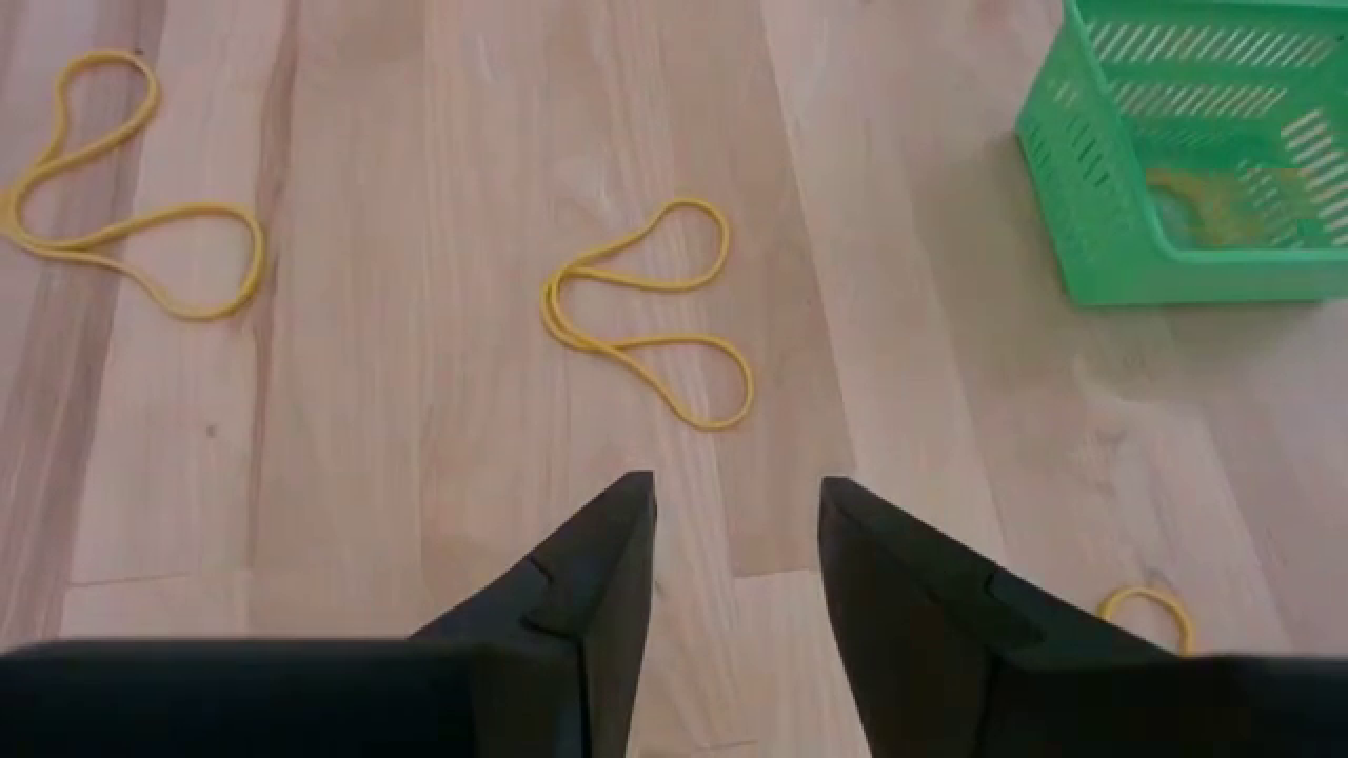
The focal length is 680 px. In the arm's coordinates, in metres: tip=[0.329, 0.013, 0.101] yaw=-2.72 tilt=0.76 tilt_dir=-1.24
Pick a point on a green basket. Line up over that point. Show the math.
Green basket: pixel (1182, 127)
Where the gripper would land: (680, 578)
Error right in the picture ≈ 0.224 m
Error up in the picture ≈ 0.196 m
Picture right, in the arm's axes = (cos(yaw), sin(yaw)) = (cos(-2.72), sin(-2.72)) = (-0.912, -0.409)
Picture up, in the arm's axes = (-sin(yaw), cos(yaw)) = (0.409, -0.912)
Move = error right × picture right + error up × picture up = 0.224 × (-0.912, -0.409) + 0.196 × (0.409, -0.912) = (-0.124, -0.270) m
Goal = tip + move = (0.329, 0.013) + (-0.124, -0.270) = (0.205, -0.257) m
Length of the move = √((-0.124)² + (-0.270)²) = 0.297 m
Already lined up (within 0.02 m)? 0.297 ≥ 0.02, so no
